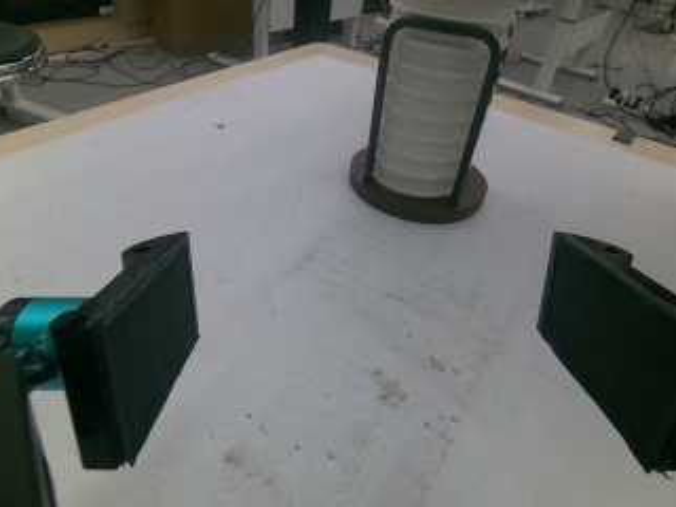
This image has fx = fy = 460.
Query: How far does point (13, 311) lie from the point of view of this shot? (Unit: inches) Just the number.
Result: 3.0
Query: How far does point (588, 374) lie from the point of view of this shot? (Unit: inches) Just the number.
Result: 3.4
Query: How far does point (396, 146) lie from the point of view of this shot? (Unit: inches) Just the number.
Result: 12.5
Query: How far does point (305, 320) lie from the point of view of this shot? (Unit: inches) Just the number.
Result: 9.7
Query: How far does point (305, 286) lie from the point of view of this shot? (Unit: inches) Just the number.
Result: 10.5
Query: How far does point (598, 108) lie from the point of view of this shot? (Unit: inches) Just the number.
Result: 99.1
